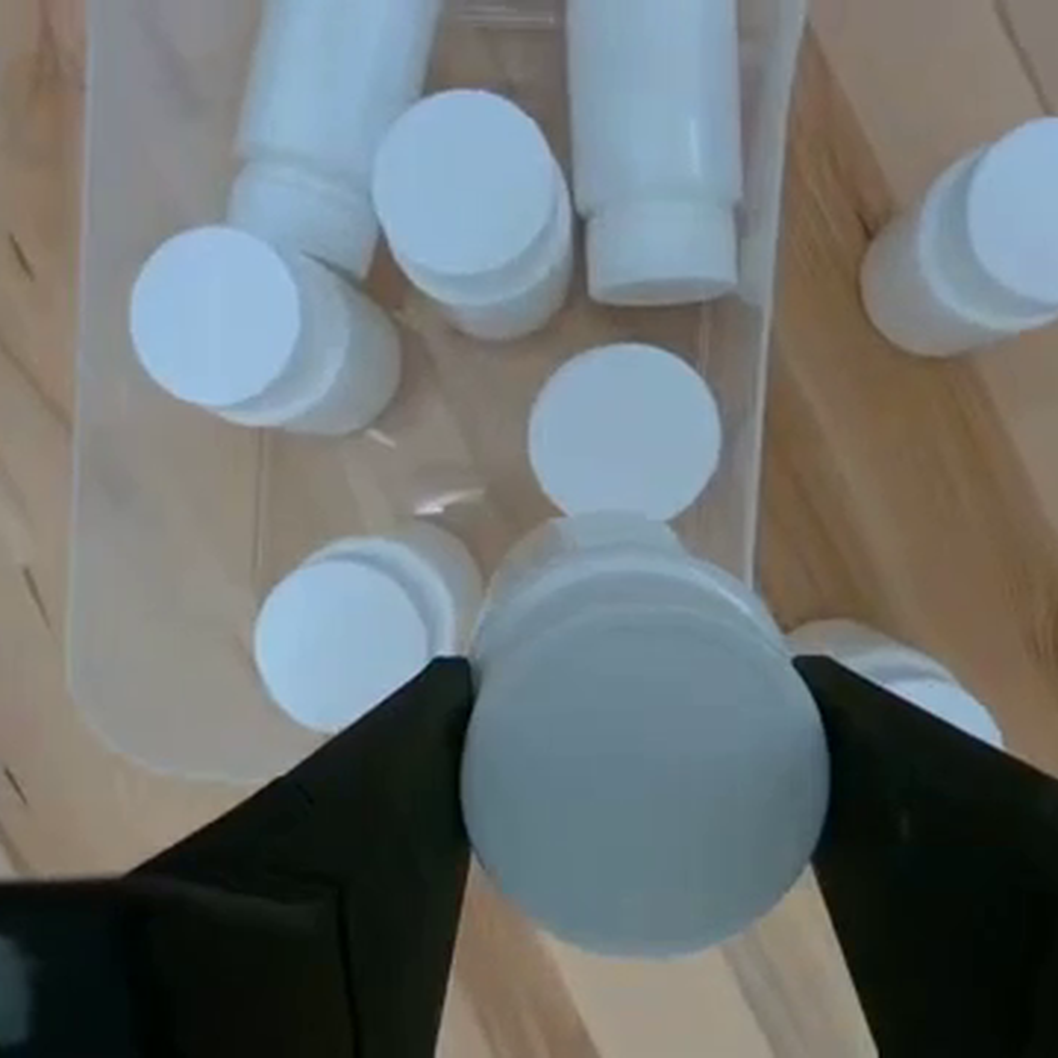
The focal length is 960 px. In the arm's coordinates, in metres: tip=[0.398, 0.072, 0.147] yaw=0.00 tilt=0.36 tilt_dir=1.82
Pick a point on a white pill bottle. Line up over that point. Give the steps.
White pill bottle: at (639, 771)
Going straight down, the gripper lands at: (644, 705)
Gap right in the image ≈ -0.001 m
Gap up in the image ≈ -0.002 m
Image right, in the arm's axes = (cos(yaw), sin(yaw)) = (cos(0.00), sin(0.00)) = (1.000, 0.000)
Image up, in the arm's axes = (-sin(yaw), cos(yaw)) = (0.000, 1.000)
Move = gap right × image right + gap up × image up = -0.001 × (1.000, 0.000) + (-0.002) × (0.000, 1.000) = (-0.001, -0.002) m
Target = tip + move = (0.398, 0.072) + (-0.001, -0.002) = (0.397, 0.070) m
Distance to move = √((-0.001)² + (-0.002)²) = 0.002 m
Lined up already (within 0.02 m)? 0.002 < 0.02, so yes
